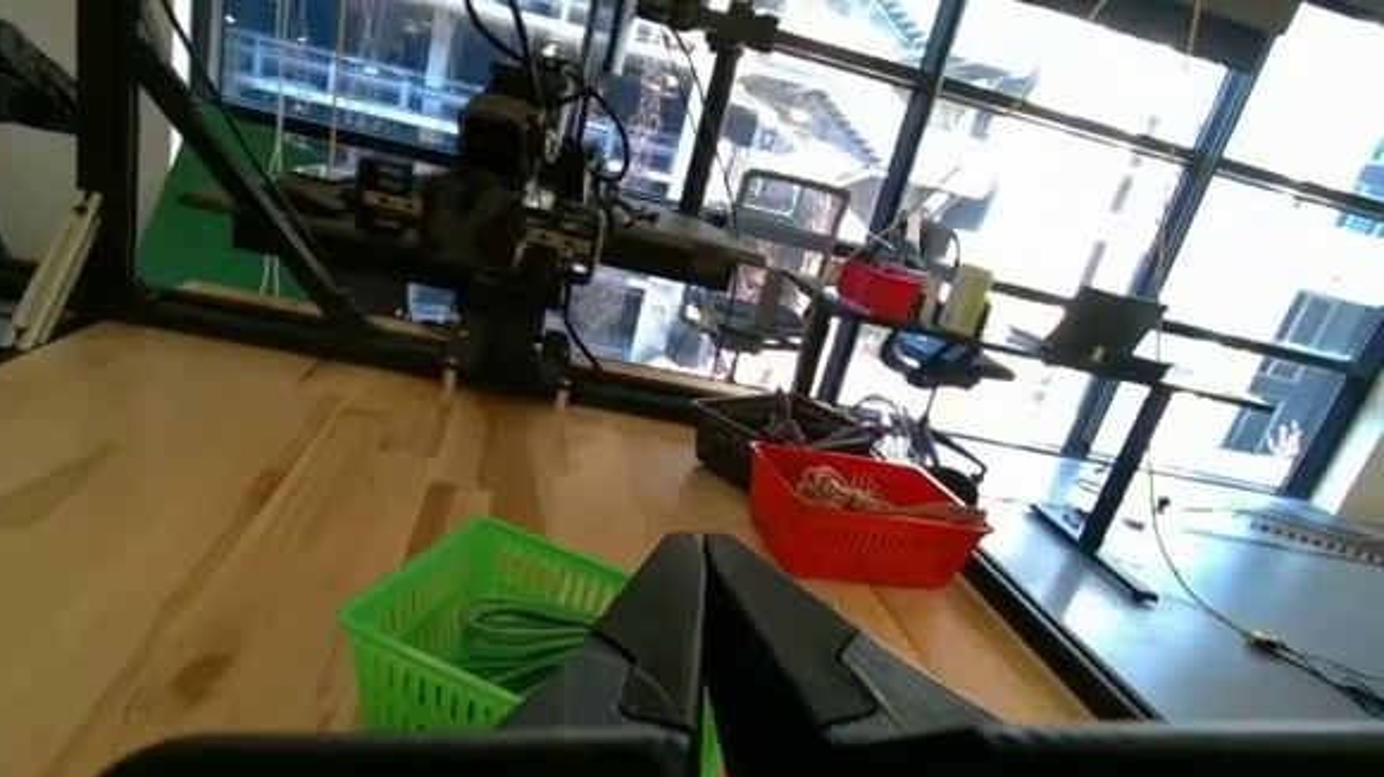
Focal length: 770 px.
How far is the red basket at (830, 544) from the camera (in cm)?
53.0
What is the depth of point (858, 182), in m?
3.577
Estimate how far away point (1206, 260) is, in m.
3.821
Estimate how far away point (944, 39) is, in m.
3.434
